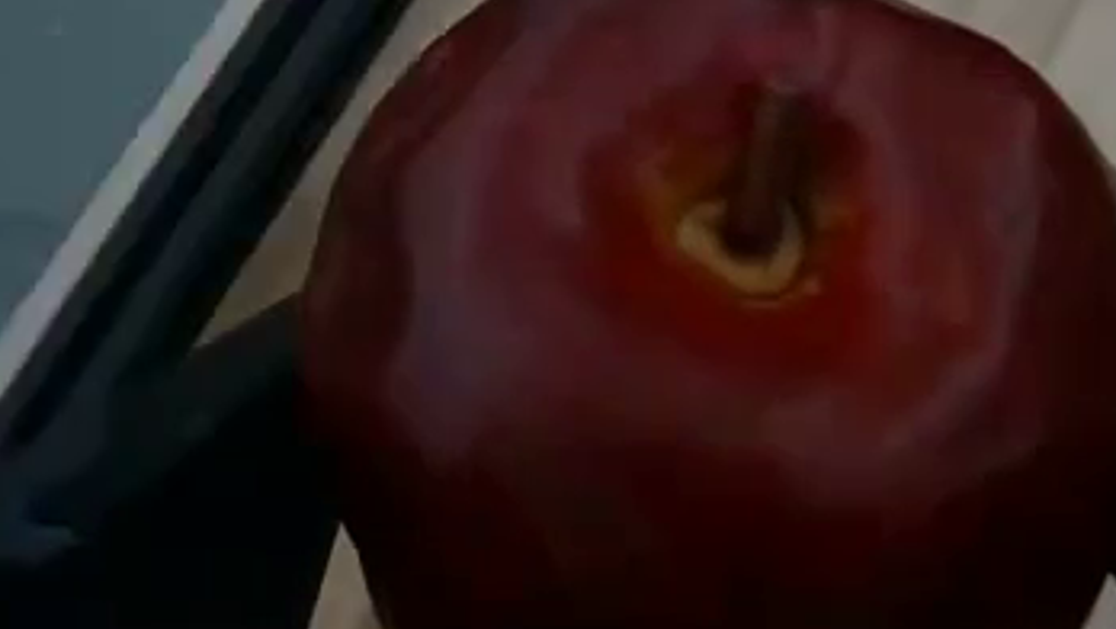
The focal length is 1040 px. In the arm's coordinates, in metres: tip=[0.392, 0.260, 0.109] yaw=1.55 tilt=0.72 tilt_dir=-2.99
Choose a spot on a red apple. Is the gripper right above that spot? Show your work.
Red apple: at (719, 328)
Going straight down, the gripper lands at: (728, 342)
Offset right in the picture ≈ 0.002 m
Offset up in the picture ≈ -0.007 m
Picture right, in the arm's axes = (cos(yaw), sin(yaw)) = (cos(1.55), sin(1.55)) = (0.021, 1.000)
Picture up, in the arm's axes = (-sin(yaw), cos(yaw)) = (-1.000, 0.021)
Move = offset right · picture right + offset up · picture up = 0.002 · (0.021, 1.000) + (-0.007) · (-1.000, 0.021) = (0.007, 0.002) m
New position = tip + move = (0.392, 0.260) + (0.007, 0.002) = (0.399, 0.262) m
Distance to move = √(0.007² + 0.002²) = 0.007 m
Lined up (within 0.02 m)? 0.007 < 0.02, so yes
